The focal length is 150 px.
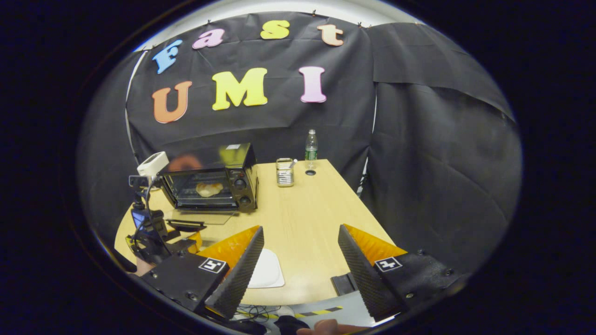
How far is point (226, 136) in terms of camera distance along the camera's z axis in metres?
0.877

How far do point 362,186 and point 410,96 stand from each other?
970mm

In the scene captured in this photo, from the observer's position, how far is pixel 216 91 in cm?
72.1

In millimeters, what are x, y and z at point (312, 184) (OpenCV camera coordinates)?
(63, 70, 650)

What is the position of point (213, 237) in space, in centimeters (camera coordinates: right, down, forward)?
(-26.3, 23.6, 36.6)

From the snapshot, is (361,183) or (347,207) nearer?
(347,207)

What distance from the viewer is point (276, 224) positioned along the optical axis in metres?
0.446

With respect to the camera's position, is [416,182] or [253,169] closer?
[253,169]

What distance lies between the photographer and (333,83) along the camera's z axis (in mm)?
836

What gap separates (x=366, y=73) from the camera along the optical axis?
80.0 cm

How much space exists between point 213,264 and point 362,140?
46.96 inches

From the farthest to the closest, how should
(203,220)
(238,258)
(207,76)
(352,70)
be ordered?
1. (352,70)
2. (207,76)
3. (203,220)
4. (238,258)

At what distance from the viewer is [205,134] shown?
0.825m

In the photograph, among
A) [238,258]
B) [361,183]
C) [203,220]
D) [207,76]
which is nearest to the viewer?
[238,258]

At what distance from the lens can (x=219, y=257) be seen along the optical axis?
78 millimetres

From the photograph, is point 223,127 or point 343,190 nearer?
point 343,190

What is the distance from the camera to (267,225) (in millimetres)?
438

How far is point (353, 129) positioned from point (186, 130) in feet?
3.836

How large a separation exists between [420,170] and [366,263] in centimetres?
87.9

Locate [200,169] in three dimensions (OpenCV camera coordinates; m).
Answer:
(-0.294, -0.004, 0.382)

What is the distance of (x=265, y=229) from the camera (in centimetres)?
42.3

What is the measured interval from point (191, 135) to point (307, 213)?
908 millimetres

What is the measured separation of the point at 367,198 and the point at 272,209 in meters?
0.982
